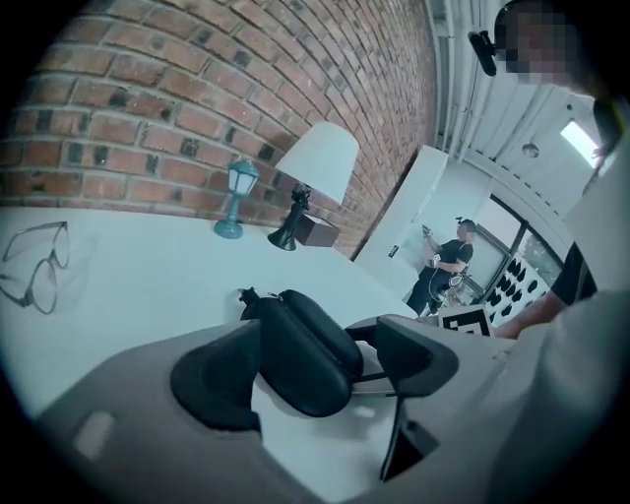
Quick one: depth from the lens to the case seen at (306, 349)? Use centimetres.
14.2 centimetres
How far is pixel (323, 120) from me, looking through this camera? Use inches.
16.6 inches
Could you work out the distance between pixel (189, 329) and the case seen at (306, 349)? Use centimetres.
14.0 centimetres
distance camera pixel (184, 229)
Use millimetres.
268 millimetres
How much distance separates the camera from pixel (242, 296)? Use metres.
0.193 metres
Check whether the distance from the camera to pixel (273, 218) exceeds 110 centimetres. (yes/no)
no
